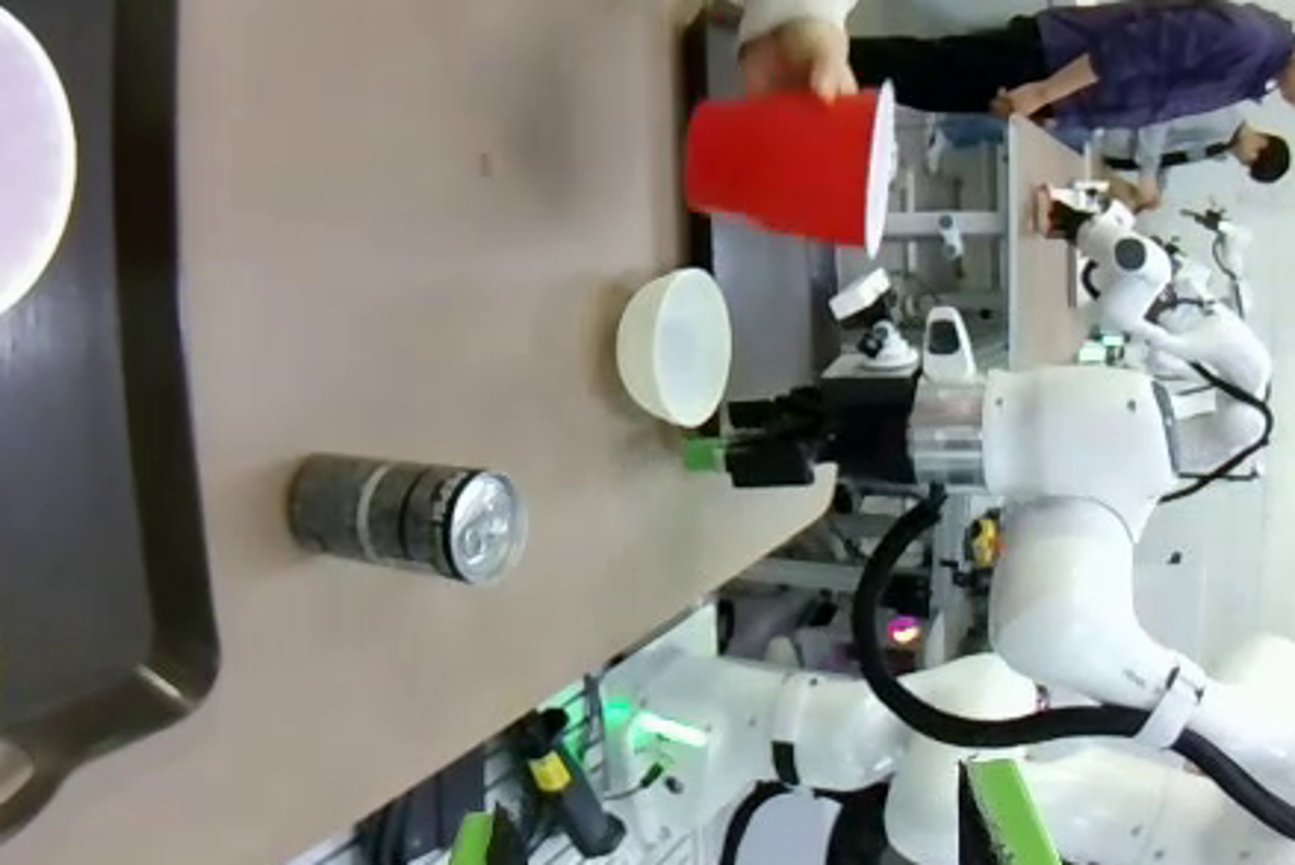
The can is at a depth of 49.9 cm.
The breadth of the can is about 5.3 cm.
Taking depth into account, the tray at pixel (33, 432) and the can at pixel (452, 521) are 19.9 cm apart.
